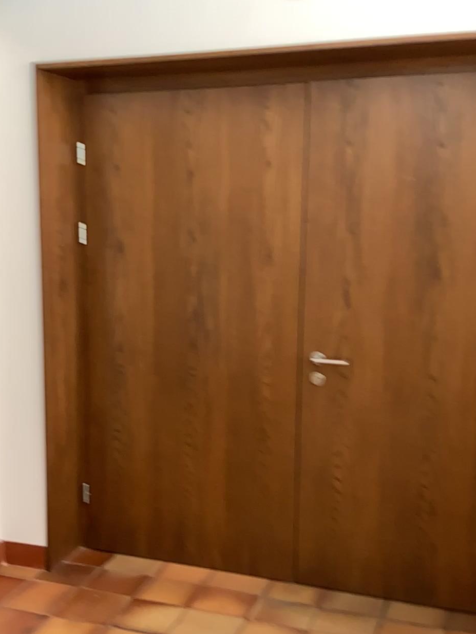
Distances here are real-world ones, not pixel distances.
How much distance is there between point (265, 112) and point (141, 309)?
0.99 m

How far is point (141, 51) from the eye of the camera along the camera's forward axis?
10.4 feet

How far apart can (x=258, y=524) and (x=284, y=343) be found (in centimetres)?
82

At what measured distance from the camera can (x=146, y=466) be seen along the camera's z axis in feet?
12.2

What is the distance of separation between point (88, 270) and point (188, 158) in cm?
68

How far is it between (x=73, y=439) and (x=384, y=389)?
1444 millimetres

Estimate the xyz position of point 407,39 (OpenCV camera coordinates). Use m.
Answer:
(0.59, -0.96, 2.90)

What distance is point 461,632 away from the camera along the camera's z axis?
317 centimetres

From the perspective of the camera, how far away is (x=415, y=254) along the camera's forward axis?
3236 millimetres

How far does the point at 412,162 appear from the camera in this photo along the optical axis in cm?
320

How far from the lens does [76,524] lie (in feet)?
12.5

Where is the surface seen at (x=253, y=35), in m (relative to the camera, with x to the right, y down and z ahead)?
(0.06, -1.04, 3.06)

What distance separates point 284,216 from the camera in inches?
133

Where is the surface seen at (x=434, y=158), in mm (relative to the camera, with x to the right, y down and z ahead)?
(746, -600, 3171)

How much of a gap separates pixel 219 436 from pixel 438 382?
0.96 metres

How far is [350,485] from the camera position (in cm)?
343

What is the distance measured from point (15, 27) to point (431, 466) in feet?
8.09

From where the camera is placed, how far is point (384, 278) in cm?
328
